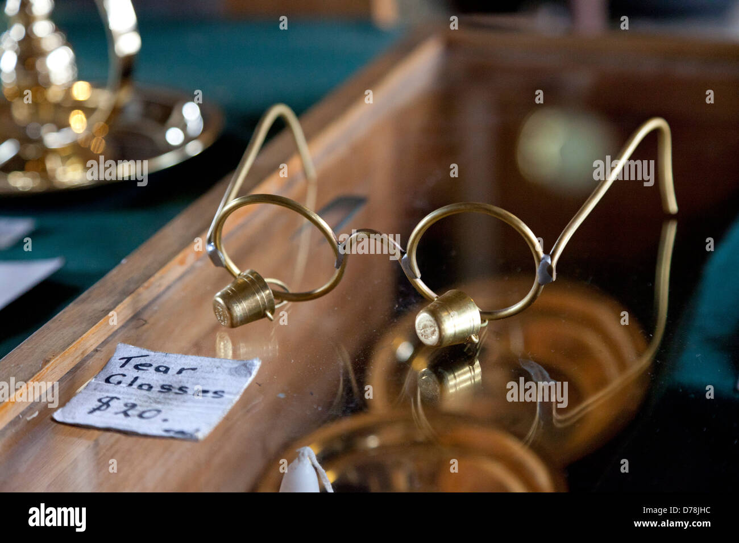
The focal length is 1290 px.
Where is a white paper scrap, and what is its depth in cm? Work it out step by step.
Pixel: (160, 393)
Edges: (54, 413), (250, 382)
Span in pixels = √((250 - 54)² + (413 - 382)²) = 198 px
Physical span ≈ 6.6 cm
Distance = focal length · physical span / span in pixels = 1290 · 6.6 / 198 = 43.0 cm
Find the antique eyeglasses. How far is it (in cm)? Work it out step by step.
Pixel: (447, 306)
Edges: (211, 258), (676, 211)
Span in pixels = √((676 - 211)² + (258 - 211)²) = 467 px
Physical span ≈ 16.8 cm
Distance = focal length · physical span / span in pixels = 1290 · 16.8 / 467 = 46.4 cm
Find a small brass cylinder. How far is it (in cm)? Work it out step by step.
Pixel: (448, 320)
Edges: (418, 334), (477, 306)
Span in pixels = √((477 - 418)² + (334 - 306)²) = 65 px
Physical span ≈ 2.3 cm
Distance = focal length · physical span / span in pixels = 1290 · 2.3 / 65 = 45.6 cm
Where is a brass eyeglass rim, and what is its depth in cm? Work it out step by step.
Pixel: (485, 211)
Edges: (411, 234), (537, 268)
Span in pixels = √((537 - 411)² + (268 - 234)²) = 131 px
Physical span ≈ 4.5 cm
Distance = focal length · physical span / span in pixels = 1290 · 4.5 / 131 = 44.3 cm
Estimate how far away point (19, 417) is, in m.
0.42
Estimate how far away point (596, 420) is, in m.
0.42
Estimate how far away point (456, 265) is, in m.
0.53
